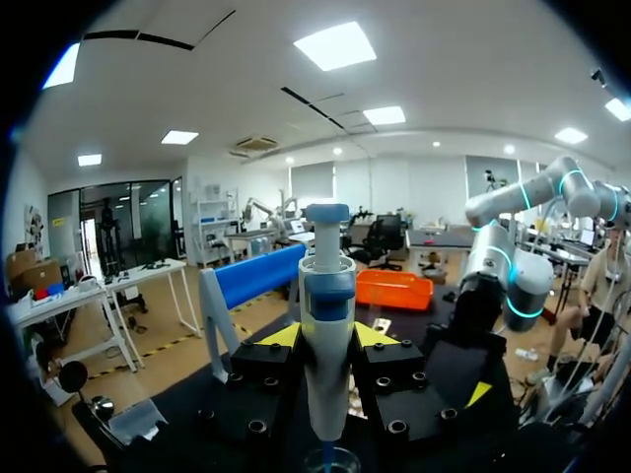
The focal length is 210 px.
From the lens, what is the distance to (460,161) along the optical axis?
165.46 inches

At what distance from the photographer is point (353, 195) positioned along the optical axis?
18.463ft

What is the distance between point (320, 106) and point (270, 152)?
243.4 cm

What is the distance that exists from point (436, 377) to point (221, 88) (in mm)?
2869

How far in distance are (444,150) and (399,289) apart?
492.1cm

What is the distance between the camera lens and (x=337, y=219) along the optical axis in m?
0.083

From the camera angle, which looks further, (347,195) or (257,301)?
(347,195)

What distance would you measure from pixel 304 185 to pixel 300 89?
422.0 cm

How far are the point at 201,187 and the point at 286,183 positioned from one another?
300.4cm

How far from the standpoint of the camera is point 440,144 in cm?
371.8

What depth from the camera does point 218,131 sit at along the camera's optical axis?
2898 millimetres

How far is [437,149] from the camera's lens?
4.095m

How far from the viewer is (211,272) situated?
286 mm

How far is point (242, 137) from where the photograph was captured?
3421 mm

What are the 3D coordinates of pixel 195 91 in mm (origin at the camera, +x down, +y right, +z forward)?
(-1793, -1500, 1539)

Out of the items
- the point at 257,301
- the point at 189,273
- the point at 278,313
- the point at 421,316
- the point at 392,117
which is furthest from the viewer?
the point at 189,273

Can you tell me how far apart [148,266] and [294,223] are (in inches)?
71.60

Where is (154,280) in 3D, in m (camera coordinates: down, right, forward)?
(0.664, -3.430, 3.099)

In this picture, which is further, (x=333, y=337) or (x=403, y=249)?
(x=403, y=249)

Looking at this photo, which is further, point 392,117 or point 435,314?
point 392,117

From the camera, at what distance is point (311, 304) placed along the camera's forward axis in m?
0.083

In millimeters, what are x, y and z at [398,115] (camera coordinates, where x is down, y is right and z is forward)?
(-2074, 1142, 2696)

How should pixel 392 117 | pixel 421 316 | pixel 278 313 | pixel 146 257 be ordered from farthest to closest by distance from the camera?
pixel 146 257 > pixel 392 117 > pixel 278 313 > pixel 421 316
